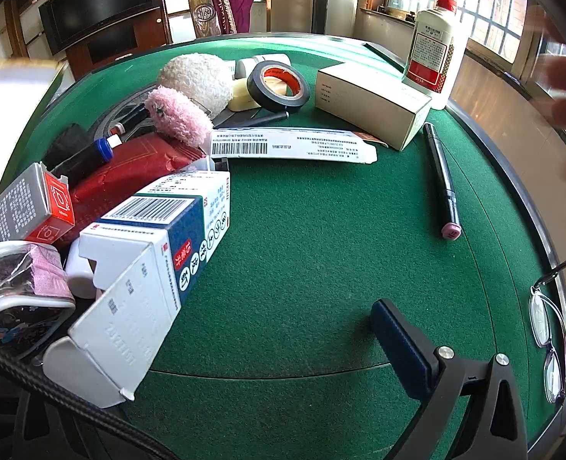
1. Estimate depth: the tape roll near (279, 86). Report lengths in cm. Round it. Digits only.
21
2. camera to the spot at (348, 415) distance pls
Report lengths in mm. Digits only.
84
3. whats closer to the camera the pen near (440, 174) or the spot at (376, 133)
pen near (440, 174)
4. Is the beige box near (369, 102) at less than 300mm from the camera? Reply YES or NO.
YES
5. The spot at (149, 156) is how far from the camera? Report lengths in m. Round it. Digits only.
0.12
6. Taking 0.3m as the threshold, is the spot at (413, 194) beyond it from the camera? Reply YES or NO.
NO
